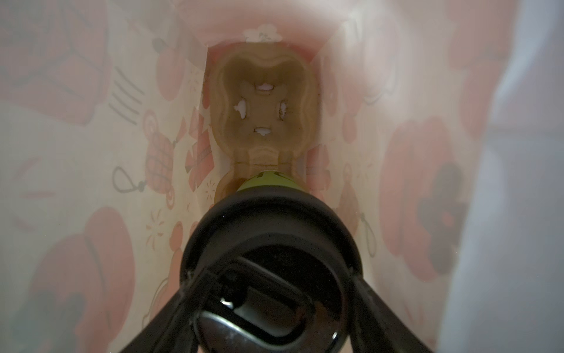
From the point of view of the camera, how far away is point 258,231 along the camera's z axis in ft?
0.256

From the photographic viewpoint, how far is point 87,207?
7.7 centimetres

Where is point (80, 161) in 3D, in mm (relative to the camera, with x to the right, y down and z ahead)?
(-72, -2, 73)

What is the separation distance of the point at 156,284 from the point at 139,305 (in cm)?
1.6

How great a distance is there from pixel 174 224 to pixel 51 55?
11.9cm

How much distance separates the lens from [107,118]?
3.35 inches

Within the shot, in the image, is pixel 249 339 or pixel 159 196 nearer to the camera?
pixel 249 339

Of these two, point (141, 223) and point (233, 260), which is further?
point (141, 223)

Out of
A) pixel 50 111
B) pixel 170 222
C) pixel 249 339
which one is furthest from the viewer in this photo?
pixel 170 222

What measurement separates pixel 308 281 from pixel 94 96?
110mm

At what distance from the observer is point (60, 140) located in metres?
0.066

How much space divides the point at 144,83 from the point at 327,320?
14.1 cm

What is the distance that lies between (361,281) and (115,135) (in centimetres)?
12.1

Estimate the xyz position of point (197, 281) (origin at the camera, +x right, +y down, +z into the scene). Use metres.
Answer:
(-0.029, 0.041, 0.075)

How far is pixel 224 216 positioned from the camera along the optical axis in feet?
0.295

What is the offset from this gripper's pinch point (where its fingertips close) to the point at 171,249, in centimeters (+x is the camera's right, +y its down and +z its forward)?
(-7.5, 0.7, 5.3)

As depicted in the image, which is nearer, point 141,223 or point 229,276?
point 229,276

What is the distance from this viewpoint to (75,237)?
0.072 meters

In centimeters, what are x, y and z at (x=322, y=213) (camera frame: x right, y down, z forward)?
(2.2, 2.0, 9.0)

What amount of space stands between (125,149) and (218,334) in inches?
3.53

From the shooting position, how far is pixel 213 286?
0.258ft

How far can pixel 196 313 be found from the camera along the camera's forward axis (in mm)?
73

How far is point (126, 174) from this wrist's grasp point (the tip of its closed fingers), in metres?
0.086

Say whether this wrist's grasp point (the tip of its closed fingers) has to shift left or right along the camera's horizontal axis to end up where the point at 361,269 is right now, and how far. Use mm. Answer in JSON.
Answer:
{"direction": "right", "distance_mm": 43}

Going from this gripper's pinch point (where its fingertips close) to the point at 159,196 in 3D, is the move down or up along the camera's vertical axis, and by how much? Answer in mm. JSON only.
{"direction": "up", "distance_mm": 33}

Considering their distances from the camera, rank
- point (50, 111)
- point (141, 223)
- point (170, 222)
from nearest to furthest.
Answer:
point (50, 111) < point (141, 223) < point (170, 222)

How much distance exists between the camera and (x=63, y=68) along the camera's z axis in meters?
0.065
